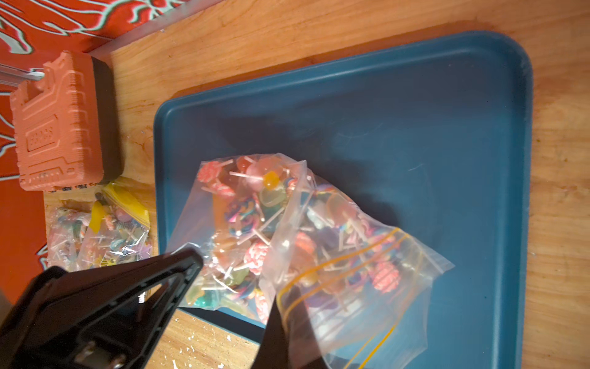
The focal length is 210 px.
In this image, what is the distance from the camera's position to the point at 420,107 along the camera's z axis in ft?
0.536

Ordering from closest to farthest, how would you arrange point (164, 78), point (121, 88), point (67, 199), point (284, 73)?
point (284, 73) < point (164, 78) < point (121, 88) < point (67, 199)

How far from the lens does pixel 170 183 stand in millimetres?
300

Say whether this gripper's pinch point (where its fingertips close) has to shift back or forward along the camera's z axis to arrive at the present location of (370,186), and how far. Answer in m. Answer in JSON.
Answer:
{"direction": "forward", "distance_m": 0.087}

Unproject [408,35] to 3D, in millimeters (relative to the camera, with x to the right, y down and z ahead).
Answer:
(97, -109, 167)

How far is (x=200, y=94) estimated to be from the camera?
257mm

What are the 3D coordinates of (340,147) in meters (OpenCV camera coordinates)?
(0.049, -0.028, 0.191)

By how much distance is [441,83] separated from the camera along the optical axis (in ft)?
0.516

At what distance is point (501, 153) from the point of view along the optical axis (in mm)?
145

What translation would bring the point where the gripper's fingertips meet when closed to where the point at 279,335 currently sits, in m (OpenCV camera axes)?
(-0.004, -0.004, -0.028)

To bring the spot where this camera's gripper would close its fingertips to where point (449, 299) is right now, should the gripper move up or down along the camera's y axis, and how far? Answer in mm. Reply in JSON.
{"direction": "down", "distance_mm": 37}

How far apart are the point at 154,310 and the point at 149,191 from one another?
23.9 centimetres

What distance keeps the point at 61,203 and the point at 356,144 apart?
667 millimetres

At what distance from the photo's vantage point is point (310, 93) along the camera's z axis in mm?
201

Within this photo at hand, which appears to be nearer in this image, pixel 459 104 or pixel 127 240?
pixel 459 104

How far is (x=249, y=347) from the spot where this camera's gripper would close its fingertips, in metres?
0.221

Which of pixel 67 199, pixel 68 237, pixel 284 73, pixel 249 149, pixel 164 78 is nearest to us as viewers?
pixel 284 73

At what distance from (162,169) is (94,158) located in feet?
0.396

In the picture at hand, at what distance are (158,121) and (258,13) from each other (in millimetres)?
192

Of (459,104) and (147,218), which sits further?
(147,218)

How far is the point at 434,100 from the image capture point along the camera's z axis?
159 mm

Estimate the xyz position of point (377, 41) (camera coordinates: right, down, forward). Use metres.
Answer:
(0.076, -0.110, 0.177)

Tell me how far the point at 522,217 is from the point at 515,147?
0.044 m

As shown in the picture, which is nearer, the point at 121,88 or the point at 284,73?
the point at 284,73

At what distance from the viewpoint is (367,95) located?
179 mm

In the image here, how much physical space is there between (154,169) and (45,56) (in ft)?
1.389

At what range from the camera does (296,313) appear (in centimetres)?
7.5
